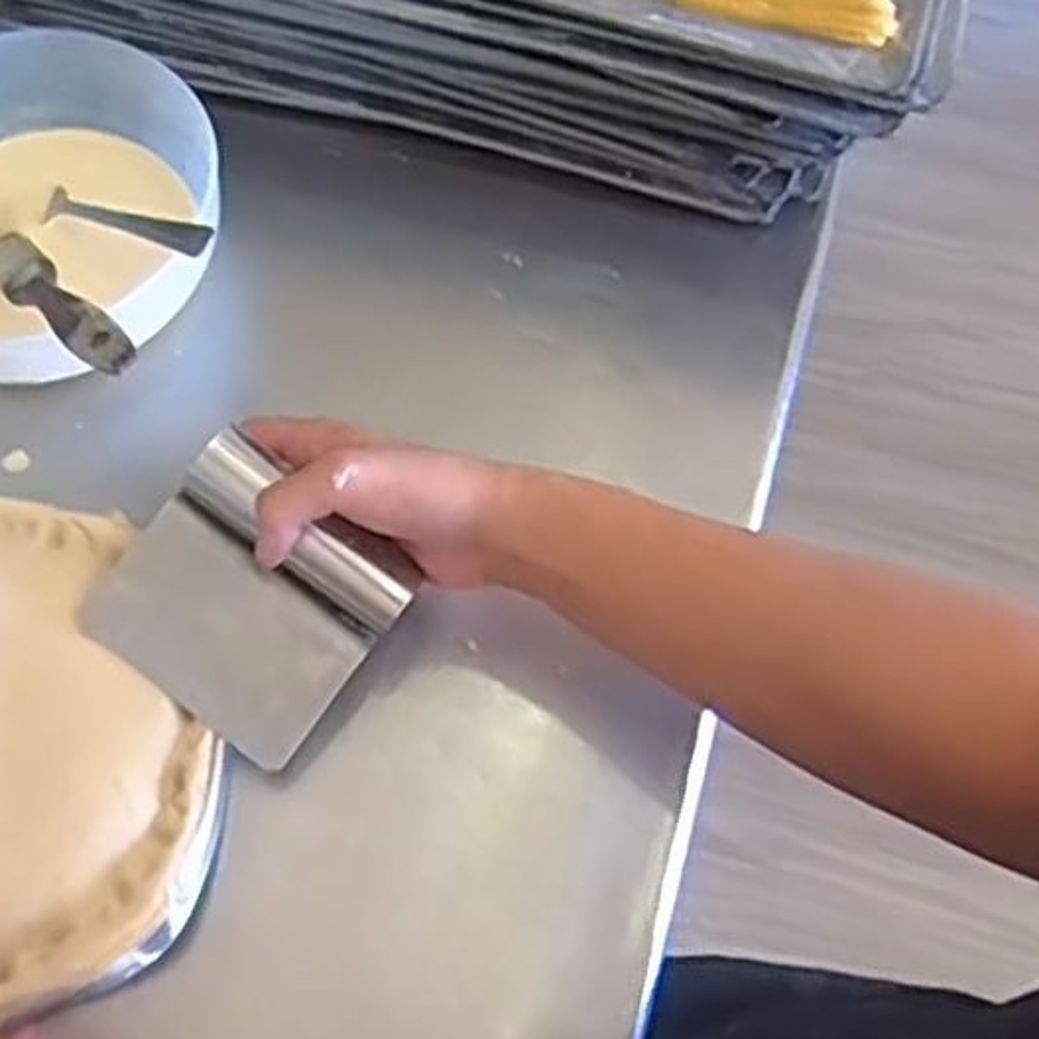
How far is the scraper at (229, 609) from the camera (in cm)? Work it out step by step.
Edge pixels: (151, 521), (352, 678)
Real size ≈ 9.9 cm
Apparent size = √((352 − 151)² + (678 − 521)²) = 255 px
Focal length ≈ 1180 px
Depth = focal length × real size / apparent size = 1180 × 9.9 / 255 = 45.8 cm
